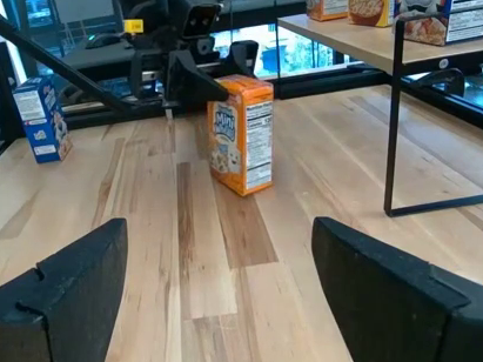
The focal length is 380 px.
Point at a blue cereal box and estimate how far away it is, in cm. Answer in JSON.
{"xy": [41, 113], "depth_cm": 57.5}
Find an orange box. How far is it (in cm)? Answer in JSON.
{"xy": [336, 2], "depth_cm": 54.3}
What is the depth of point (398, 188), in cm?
40.7
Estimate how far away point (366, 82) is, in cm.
73.5
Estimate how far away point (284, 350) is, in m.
0.256
